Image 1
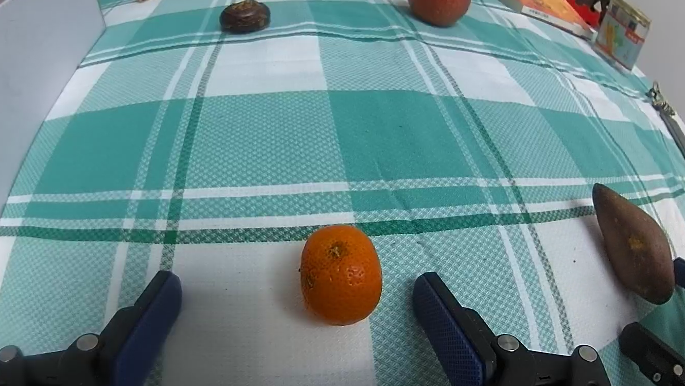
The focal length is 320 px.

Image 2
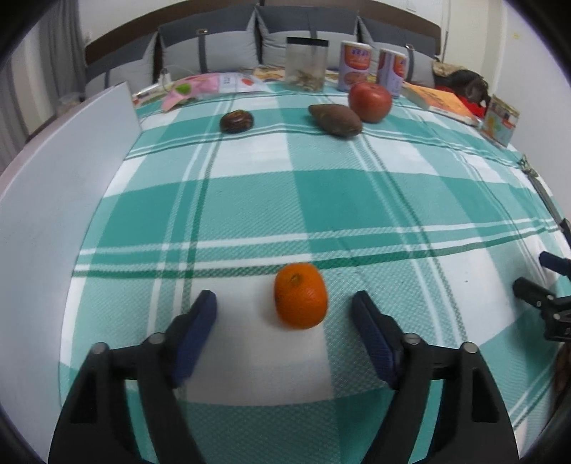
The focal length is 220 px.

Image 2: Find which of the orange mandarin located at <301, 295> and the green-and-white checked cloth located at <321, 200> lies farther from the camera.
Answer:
The green-and-white checked cloth
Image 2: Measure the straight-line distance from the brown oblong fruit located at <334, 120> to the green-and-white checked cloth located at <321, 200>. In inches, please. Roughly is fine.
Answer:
Around 5 inches
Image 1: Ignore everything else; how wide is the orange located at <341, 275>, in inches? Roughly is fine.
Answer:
Around 1 inch
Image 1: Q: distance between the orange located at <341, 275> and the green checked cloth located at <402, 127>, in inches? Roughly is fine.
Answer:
Around 4 inches
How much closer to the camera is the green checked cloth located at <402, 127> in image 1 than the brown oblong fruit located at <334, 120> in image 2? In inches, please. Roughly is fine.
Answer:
2 inches
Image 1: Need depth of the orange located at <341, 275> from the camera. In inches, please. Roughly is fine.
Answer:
Around 3 inches
